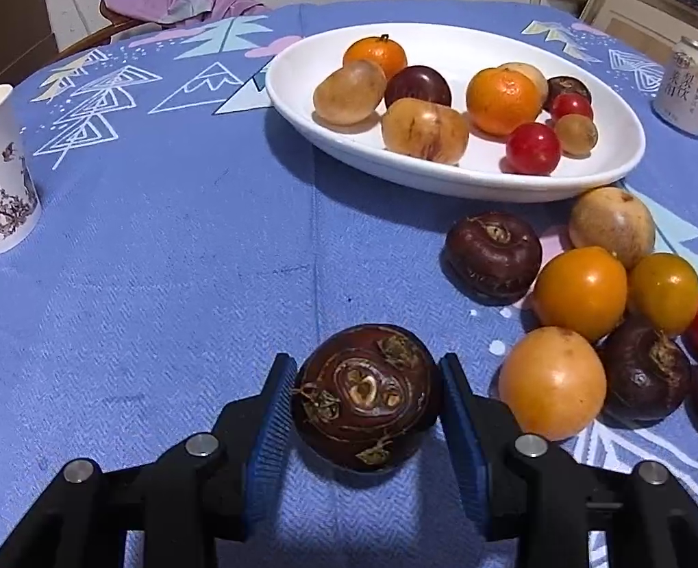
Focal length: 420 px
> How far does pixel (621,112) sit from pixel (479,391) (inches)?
Estimated: 9.3 inches.
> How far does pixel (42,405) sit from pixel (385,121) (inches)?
Estimated: 7.9 inches.
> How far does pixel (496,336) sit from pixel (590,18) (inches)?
Estimated: 63.4 inches.
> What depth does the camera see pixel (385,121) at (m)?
The camera is 0.192 meters from pixel (385,121).
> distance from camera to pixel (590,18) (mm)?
Maybe 1132 millimeters.
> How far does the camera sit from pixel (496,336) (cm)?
The camera is 16.1 centimeters from pixel (496,336).
